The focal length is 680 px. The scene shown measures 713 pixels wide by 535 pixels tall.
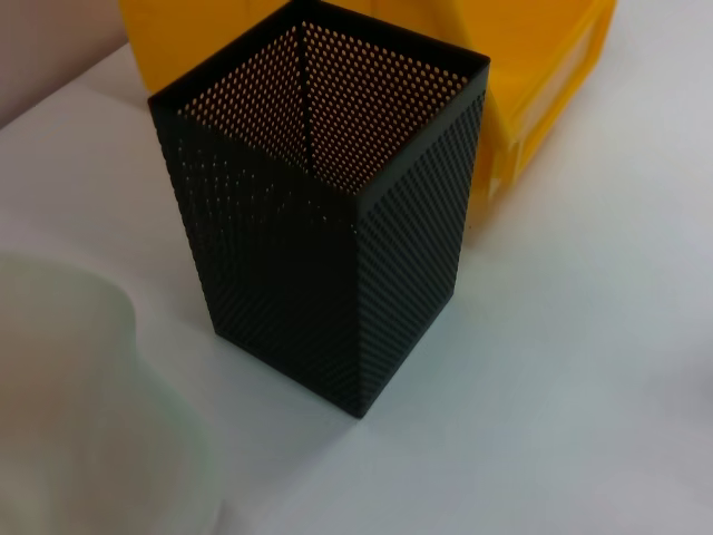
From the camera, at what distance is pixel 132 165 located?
34.0 centimetres

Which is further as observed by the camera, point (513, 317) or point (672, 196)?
point (672, 196)

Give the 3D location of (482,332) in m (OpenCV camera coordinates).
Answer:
(0.053, 0.025, 0.269)

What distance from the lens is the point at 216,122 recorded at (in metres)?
0.216

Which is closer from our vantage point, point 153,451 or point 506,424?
point 153,451

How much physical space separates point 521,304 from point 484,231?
0.044 meters

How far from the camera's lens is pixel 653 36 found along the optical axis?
1.345 ft

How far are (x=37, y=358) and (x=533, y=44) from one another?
28.0 cm

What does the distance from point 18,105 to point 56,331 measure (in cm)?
20.0

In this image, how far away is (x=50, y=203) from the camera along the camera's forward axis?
0.323 m

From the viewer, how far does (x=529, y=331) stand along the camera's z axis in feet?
0.884

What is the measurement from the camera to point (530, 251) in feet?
0.976

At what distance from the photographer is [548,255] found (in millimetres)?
296

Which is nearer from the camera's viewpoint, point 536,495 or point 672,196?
point 536,495

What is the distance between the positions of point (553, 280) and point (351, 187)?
9.4cm

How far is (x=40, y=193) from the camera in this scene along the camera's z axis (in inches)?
12.91

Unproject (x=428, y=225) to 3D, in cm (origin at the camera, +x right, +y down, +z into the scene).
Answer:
(2.5, -1.4, 21.6)

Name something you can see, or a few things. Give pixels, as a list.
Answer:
- black mesh pen holder (324, 223)
